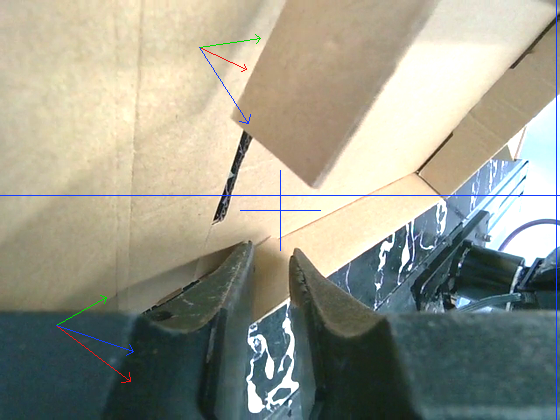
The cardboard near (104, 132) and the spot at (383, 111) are 11 cm apart.
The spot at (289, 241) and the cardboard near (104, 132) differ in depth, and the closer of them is the cardboard near (104, 132).
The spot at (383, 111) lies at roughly 14 cm from the camera.
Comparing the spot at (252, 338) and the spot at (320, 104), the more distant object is the spot at (252, 338).
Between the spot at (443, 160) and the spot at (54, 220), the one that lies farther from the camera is the spot at (443, 160).
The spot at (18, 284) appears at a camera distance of 7 cm.
